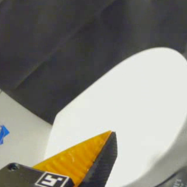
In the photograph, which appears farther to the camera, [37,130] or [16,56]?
[16,56]

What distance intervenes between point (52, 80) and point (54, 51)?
209mm

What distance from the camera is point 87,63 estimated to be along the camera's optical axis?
3.527 ft

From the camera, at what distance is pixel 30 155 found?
1.650ft

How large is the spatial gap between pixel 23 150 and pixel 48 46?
68.0cm

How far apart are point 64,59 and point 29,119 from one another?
544mm

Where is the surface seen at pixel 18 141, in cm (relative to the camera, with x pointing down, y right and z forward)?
(16.8, -23.6, 50.7)

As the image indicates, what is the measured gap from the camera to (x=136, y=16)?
3.012 ft

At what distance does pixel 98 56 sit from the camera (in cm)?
105.3

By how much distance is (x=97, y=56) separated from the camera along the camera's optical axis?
3.450 feet

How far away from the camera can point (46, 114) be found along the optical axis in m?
1.28

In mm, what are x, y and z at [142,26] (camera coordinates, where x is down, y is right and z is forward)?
(-424, 255, 945)

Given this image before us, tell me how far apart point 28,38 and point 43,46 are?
99mm

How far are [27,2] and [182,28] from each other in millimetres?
892

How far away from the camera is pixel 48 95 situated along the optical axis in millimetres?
1184

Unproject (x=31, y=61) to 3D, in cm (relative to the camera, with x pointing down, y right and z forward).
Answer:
(-18.4, -36.7, 103.5)

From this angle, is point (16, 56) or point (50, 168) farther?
point (16, 56)

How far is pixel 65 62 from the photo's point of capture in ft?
3.47

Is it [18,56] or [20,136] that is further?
[18,56]

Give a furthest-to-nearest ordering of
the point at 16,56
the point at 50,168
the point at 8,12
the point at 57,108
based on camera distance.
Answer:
the point at 57,108 > the point at 16,56 > the point at 8,12 > the point at 50,168

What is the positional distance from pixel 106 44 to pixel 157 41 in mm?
300

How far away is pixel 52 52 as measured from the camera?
1.02 m

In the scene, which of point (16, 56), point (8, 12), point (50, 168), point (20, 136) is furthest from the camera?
point (16, 56)
